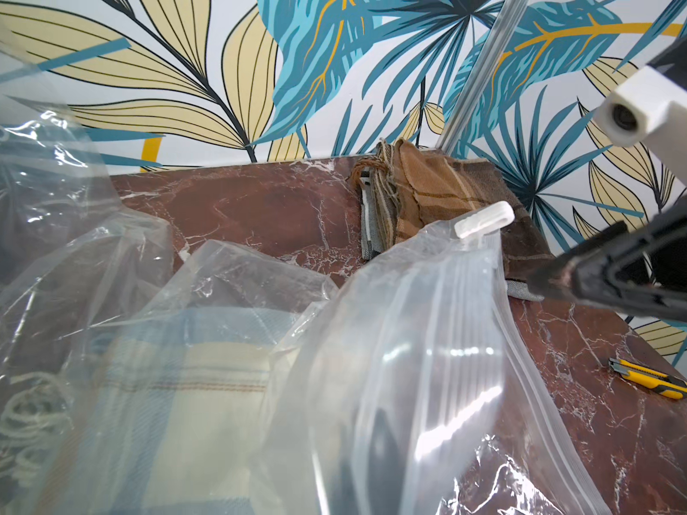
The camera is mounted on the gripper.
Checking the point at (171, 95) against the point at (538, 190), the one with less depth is the point at (171, 95).
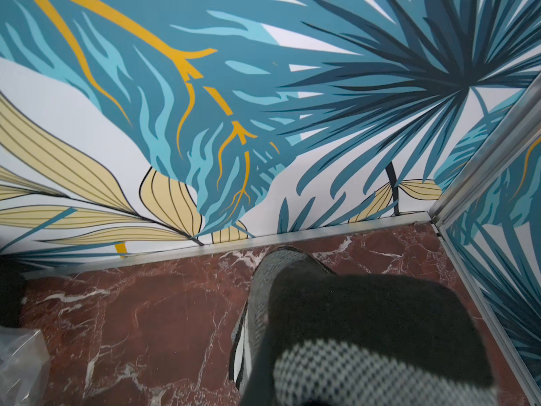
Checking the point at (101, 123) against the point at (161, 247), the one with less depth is the point at (101, 123).
